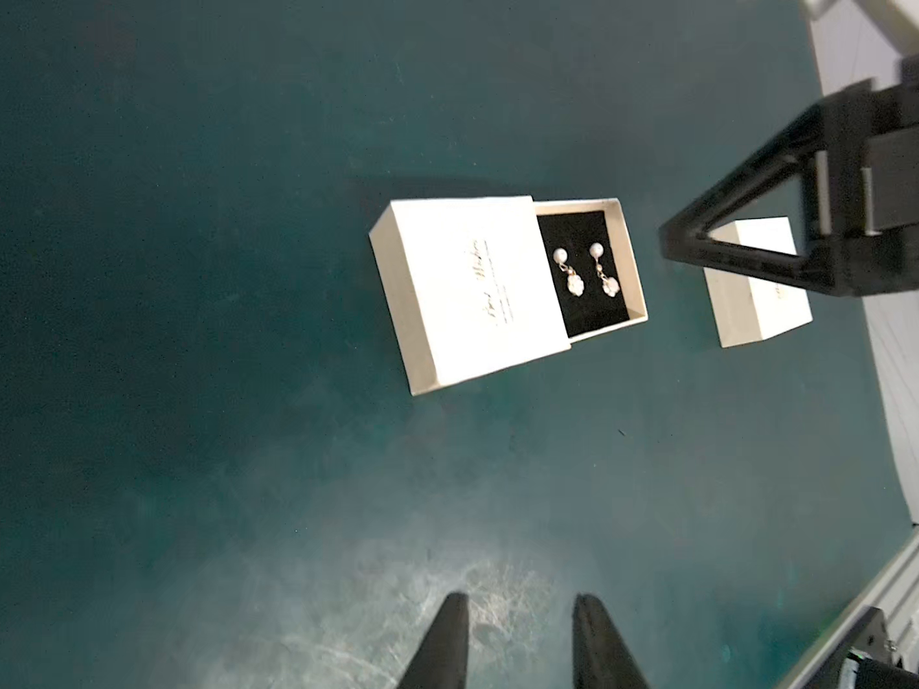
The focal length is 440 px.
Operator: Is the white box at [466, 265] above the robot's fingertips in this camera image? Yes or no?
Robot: Yes.
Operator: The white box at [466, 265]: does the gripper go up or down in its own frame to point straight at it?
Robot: Up.
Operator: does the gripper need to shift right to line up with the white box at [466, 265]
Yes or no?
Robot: No.
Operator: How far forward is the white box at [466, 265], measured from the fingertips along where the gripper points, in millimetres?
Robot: 137 mm.
